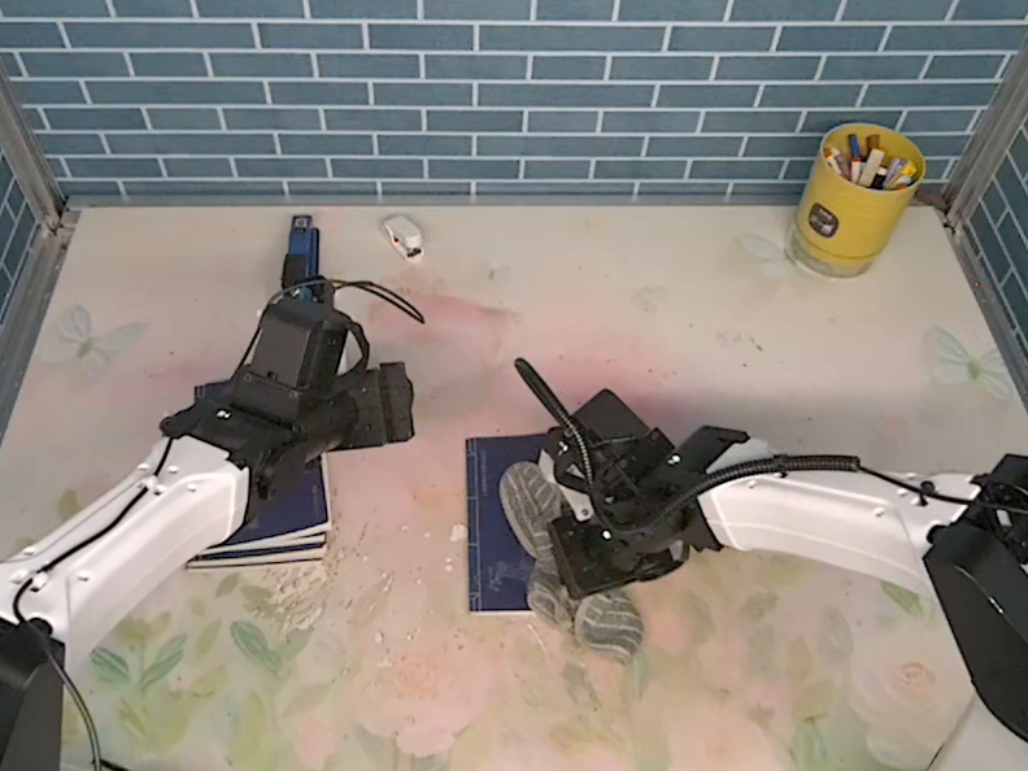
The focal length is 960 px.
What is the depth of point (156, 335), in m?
1.104
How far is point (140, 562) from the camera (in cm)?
52.1
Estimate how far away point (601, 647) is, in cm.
85.2
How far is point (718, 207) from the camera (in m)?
1.277
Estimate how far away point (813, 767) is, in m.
0.813
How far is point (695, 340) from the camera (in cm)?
110.7
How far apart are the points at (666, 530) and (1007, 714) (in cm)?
22.9
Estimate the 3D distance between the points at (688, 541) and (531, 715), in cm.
27.2
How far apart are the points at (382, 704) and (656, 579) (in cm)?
26.7
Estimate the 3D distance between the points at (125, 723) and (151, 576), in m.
0.387
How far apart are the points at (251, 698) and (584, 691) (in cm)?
29.6
